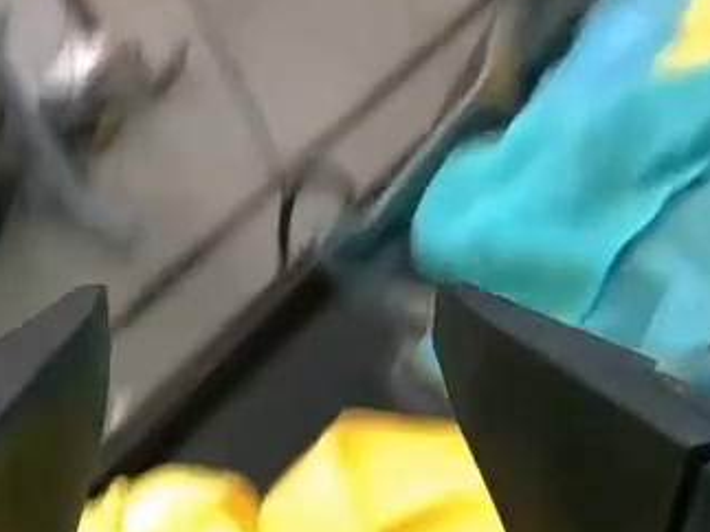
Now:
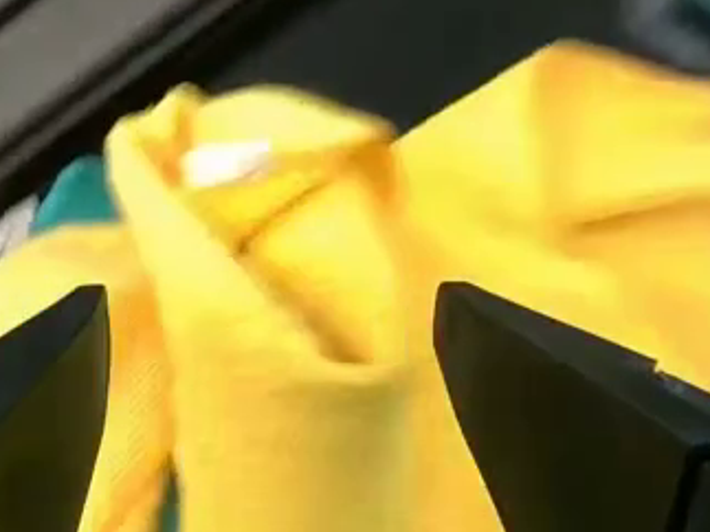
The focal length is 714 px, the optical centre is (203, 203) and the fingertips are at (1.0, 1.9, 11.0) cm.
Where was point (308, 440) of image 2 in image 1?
out of view
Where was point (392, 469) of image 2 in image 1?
out of view
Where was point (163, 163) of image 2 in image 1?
[111, 528]
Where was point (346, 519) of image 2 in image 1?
out of view
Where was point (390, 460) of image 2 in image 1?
out of view
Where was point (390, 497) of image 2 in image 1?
out of view
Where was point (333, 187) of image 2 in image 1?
[212, 527]
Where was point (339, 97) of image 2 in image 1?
[214, 466]
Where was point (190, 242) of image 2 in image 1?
out of view
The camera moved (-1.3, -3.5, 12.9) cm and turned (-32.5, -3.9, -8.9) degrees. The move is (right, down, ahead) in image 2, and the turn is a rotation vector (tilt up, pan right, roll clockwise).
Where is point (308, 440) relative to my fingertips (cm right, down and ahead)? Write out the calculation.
In image 1: out of view, so can't triangulate
Estimated depth ≈ 14.6 cm
Right of the camera = (x - centre x) * depth / focal length = (308 - 203) * 14.6 / 714 = 2.1 cm
Down from the camera = (y - centre y) * depth / focal length = (440 - 203) * 14.6 / 714 = 4.8 cm
From the fingertips = (right, down, depth) - fingertips = (2.1, 4.8, 14.6) - (1.0, 1.9, 11.0) = (1.1, 2.9, 3.6) cm
Between the fingers? no
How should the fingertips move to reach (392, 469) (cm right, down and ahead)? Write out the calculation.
In image 1: out of view, so can't triangulate
Estimated depth ≈ 15.5 cm
Right of the camera = (x - centre x) * depth / focal length = (392 - 203) * 15.5 / 714 = 4.1 cm
Down from the camera = (y - centre y) * depth / focal length = (469 - 203) * 15.5 / 714 = 5.8 cm
From the fingertips = (right, down, depth) - fingertips = (4.1, 5.8, 15.5) - (1.0, 1.9, 11.0) = (3.1, 3.9, 4.5) cm
Between the fingers? no
